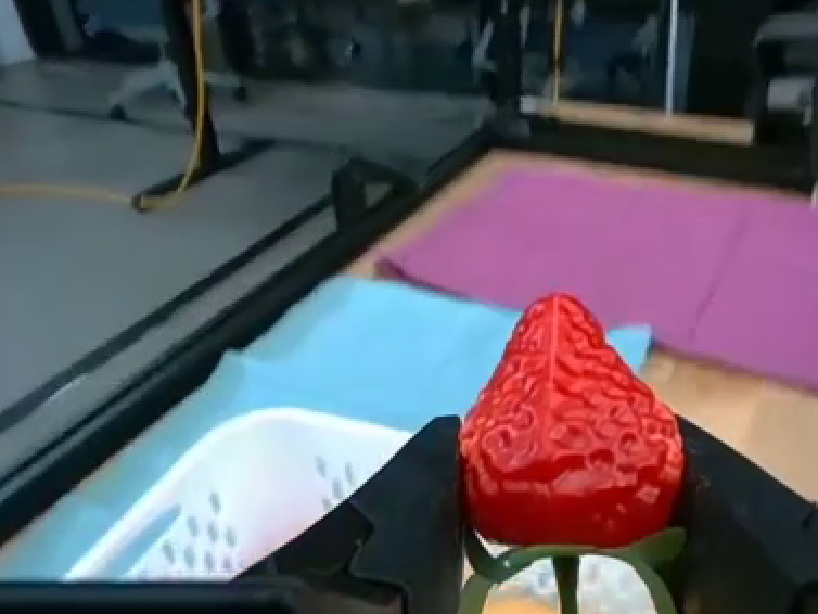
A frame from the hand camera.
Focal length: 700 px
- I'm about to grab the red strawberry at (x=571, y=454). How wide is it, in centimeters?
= 3
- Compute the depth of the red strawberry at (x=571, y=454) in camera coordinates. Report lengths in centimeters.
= 8
